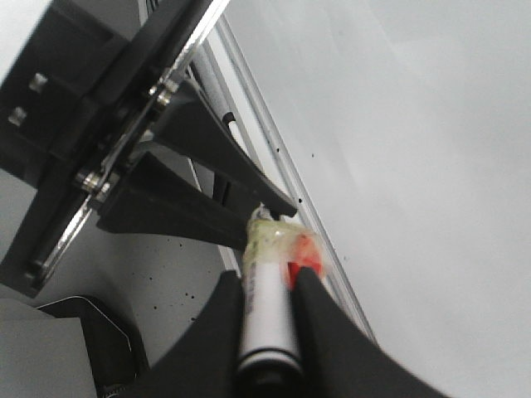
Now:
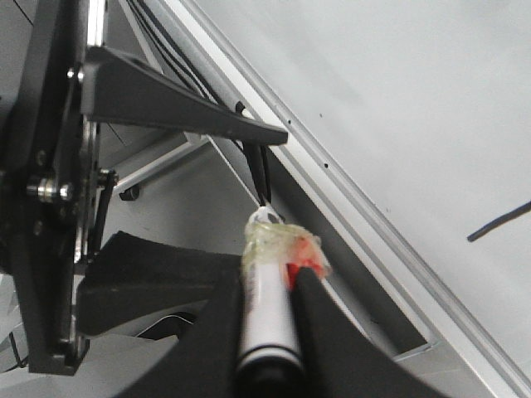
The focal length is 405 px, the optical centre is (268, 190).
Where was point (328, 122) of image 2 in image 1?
[317, 163]
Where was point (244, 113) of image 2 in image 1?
[231, 125]
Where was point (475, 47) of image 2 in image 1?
[476, 151]
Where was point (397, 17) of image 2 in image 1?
[417, 102]
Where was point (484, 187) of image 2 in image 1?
[443, 265]
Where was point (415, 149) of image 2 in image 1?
[392, 214]
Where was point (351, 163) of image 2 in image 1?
[325, 206]
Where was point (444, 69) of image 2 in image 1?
[442, 158]
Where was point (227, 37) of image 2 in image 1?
[243, 53]
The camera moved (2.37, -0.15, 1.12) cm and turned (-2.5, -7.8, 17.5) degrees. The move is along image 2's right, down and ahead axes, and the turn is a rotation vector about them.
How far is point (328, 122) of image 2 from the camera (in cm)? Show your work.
Match in image 1: (317, 163)
Lens distortion: small
Without the rotation = (317, 163) rotated by (2.5, 7.8, -17.5) degrees = (360, 122)
Disparity in x = 360 - 328 = 32 px
Pixels from centre = 360 - 268 = 92 px
Depth = (focal length × move right - pixels from centre × move ahead) / disparity = (405 × 2.37 - 92 × 1.12) / 32 = (959.85 - 103.04) / 32 = 856.81 / 32 = 26.8 cm
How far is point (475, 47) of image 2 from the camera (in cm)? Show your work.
Match in image 1: (476, 151)
Lens distortion: small
Without the rotation = (476, 151) rotated by (2.5, 7.8, -17.5) degrees = (526, 54)
Disparity in x = 526 - 475 = 51 px
Pixels from centre = 526 - 268 = 258 px
Depth = (focal length × move right - pixels from centre × move ahead) / disparity = (405 × 2.37 - 258 × 1.12) / 51 = (959.85 - 288.96) / 51 = 670.89 / 51 = 13.2 cm
